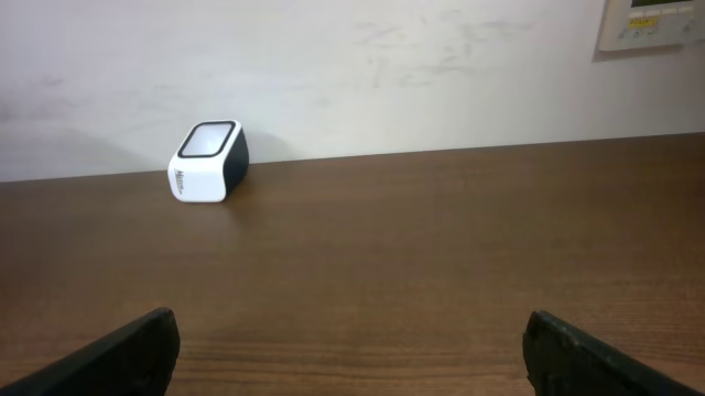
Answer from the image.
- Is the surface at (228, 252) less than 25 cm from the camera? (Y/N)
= N.
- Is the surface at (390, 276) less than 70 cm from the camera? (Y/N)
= Y.
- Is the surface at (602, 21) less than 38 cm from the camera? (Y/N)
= N.
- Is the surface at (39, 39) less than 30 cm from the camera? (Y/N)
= N.
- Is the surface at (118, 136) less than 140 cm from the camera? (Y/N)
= Y.
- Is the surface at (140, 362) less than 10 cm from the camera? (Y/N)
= Y.
